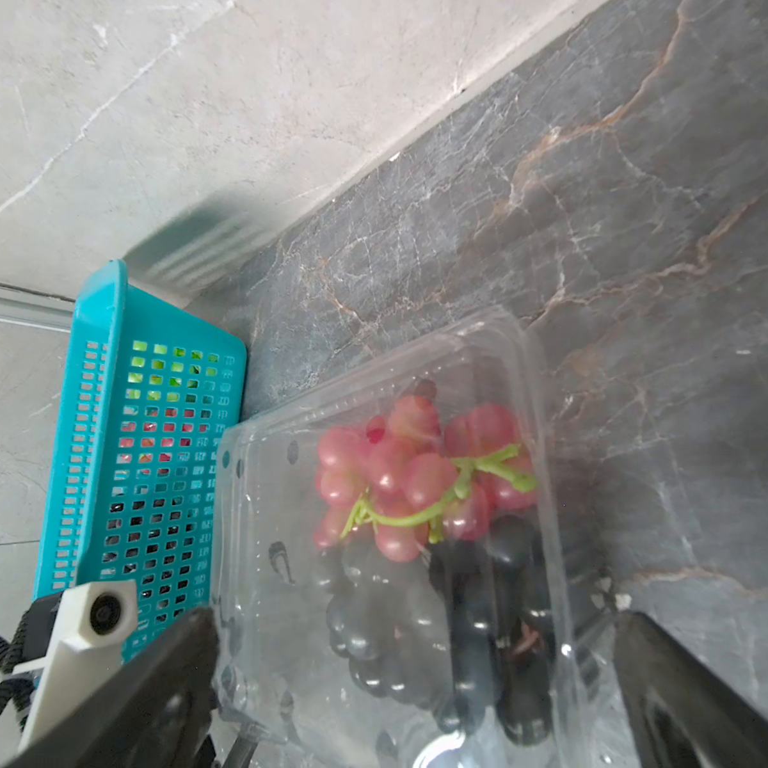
To grasp the teal basket at 155,369, the jaws have to slide left.
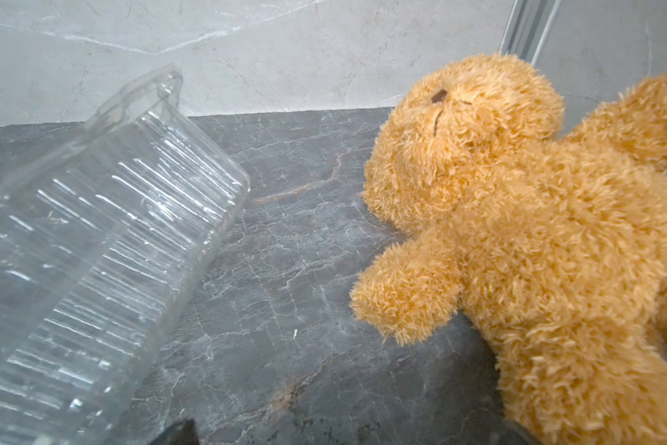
To grasp the container at 66,268, the jaws have to slide left.
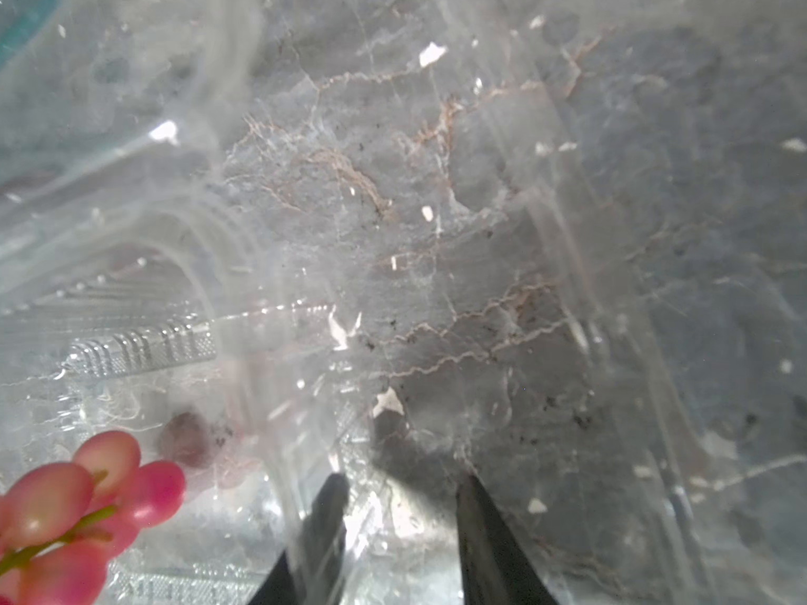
To grasp the green stem at 16,557, the jaws have to slide left.
